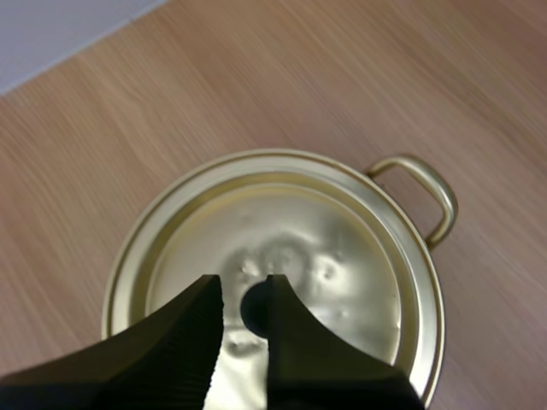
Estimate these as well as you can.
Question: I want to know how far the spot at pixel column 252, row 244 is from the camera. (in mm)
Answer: The camera sees the spot at pixel column 252, row 244 at a depth of 184 millimeters.

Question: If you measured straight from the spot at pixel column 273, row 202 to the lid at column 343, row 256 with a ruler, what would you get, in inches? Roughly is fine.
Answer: The actual distance between the spot at pixel column 273, row 202 and the lid at column 343, row 256 is close to 2 inches.

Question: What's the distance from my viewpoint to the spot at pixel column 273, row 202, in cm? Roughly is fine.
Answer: The spot at pixel column 273, row 202 has a depth from the camera of 19 centimeters.

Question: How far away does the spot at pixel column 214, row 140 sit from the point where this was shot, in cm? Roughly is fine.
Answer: The range from the camera to the spot at pixel column 214, row 140 is 28 centimeters.

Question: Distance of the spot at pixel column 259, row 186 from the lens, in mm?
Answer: The camera is separated from the spot at pixel column 259, row 186 by 195 millimeters.

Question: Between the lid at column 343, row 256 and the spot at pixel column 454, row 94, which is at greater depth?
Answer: Between the lid at column 343, row 256 and the spot at pixel column 454, row 94, the one lying at greater depth is the spot at pixel column 454, row 94.

